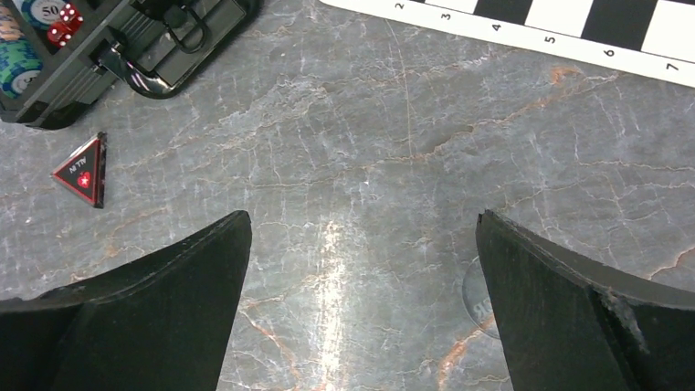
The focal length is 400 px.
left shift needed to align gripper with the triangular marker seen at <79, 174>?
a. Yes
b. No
a. Yes
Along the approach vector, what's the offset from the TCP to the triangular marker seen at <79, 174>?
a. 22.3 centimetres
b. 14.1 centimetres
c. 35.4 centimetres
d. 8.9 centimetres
b. 14.1 centimetres
